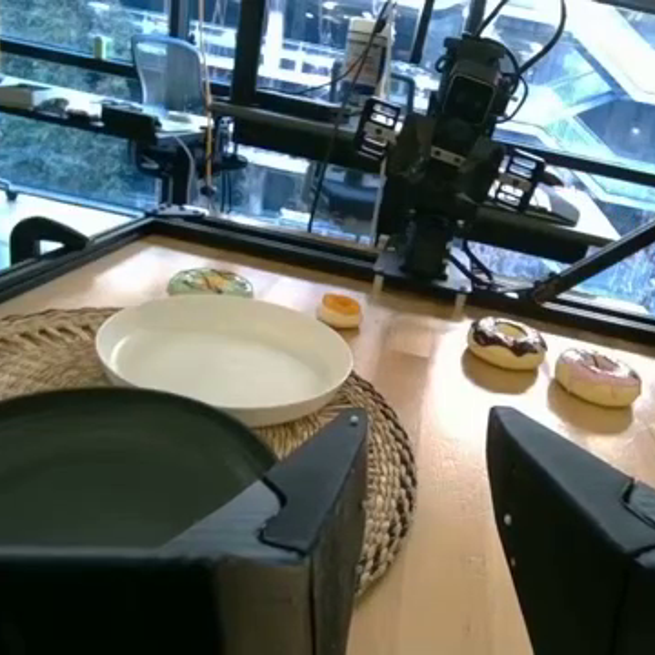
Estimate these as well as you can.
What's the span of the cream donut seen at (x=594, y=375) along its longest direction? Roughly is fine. about 8 cm
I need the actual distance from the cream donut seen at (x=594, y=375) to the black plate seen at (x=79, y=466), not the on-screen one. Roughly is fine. about 44 cm
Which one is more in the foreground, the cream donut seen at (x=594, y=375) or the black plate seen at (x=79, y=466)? the black plate
